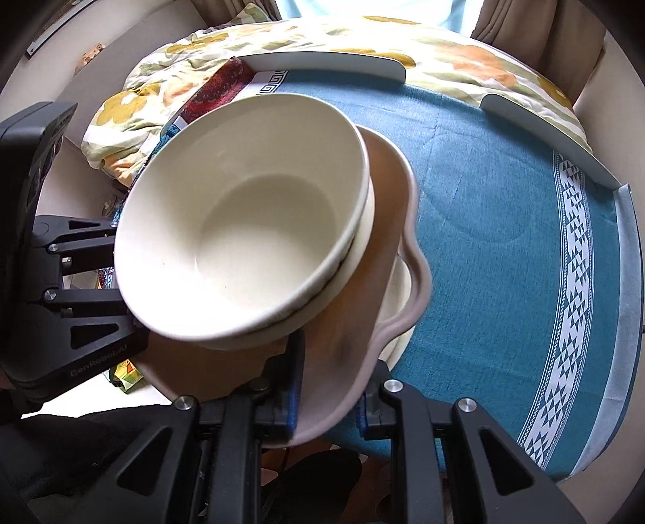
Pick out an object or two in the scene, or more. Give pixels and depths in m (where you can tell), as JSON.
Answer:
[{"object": "teal cloth", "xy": [504, 226], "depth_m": 0.175}, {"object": "bowls", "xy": [250, 226], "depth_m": 0.115}, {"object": "floral quilt", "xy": [444, 48]}]

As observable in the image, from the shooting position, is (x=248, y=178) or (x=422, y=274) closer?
(x=422, y=274)

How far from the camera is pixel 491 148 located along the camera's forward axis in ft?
0.647

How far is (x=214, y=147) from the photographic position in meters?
0.108

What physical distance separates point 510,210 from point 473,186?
4.4cm

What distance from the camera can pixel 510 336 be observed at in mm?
151

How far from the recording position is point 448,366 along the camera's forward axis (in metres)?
0.155

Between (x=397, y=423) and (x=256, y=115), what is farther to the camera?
(x=256, y=115)

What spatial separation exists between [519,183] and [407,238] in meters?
0.216

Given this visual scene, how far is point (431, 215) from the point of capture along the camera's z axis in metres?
0.187

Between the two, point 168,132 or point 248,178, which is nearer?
point 248,178

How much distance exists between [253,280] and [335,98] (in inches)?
9.95

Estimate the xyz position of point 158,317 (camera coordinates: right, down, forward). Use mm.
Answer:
(-61, 16, 75)

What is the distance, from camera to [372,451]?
147 mm

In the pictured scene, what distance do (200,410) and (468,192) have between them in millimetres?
242

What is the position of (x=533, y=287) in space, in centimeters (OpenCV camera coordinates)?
(18.1, 1.2, 15.7)

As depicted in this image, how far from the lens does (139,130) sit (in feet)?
1.754

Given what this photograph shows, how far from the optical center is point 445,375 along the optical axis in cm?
15.3
